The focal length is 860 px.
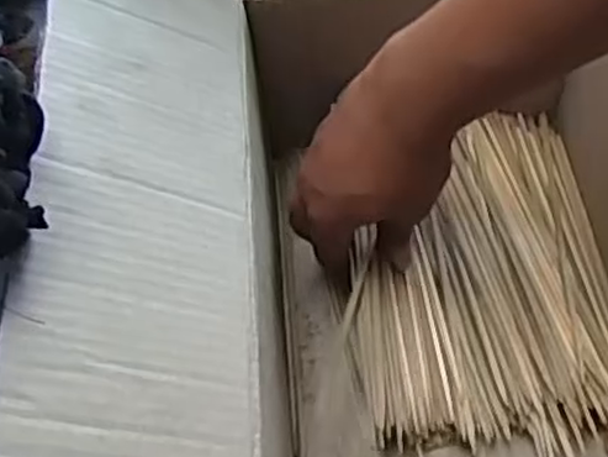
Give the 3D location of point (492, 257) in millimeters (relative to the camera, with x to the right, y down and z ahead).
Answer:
(116, 18, 524)

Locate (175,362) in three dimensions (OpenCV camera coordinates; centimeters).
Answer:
(-5.2, 5.5, 35.6)

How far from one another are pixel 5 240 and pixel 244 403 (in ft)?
0.381

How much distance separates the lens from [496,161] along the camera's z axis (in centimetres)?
55.7

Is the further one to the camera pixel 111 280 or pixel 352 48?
pixel 352 48

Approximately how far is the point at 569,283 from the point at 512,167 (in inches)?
3.55

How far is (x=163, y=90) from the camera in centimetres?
43.0

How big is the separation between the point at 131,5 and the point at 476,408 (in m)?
0.284

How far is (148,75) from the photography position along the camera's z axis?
0.429m

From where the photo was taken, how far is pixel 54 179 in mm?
371

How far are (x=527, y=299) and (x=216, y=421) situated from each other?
23.1 cm

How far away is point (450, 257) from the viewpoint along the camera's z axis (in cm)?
52.5

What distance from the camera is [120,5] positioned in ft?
1.474

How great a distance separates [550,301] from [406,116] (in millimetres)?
173

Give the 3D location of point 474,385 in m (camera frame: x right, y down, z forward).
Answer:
(0.096, 0.088, 0.477)

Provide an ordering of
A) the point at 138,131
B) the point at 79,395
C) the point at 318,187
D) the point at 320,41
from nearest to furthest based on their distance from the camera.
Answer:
the point at 79,395 < the point at 138,131 < the point at 318,187 < the point at 320,41

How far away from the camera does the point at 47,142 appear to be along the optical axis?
14.87 inches

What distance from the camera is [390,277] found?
0.502 meters

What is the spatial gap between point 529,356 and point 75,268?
262mm

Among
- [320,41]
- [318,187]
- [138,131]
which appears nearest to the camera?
[138,131]

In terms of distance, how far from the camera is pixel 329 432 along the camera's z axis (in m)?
0.500

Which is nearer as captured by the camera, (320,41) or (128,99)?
(128,99)

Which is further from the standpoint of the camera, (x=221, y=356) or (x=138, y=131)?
(x=138, y=131)
